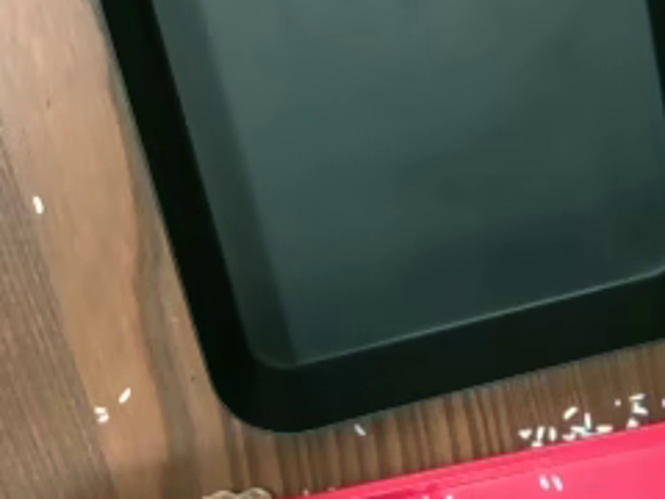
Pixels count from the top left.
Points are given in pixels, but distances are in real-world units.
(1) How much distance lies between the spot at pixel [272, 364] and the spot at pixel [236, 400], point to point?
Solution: Around 1.8 centimetres.
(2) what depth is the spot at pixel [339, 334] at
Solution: Around 33.3 centimetres.
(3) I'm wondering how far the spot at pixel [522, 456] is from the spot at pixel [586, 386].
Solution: Around 3.6 centimetres.
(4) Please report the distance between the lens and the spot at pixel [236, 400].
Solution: Around 33.1 centimetres.
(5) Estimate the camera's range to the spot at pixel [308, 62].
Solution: Around 31.6 centimetres.
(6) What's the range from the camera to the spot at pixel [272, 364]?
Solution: Around 33.5 centimetres.
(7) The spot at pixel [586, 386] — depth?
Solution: Around 33.9 centimetres.
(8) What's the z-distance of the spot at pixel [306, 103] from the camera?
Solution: Around 31.8 centimetres.
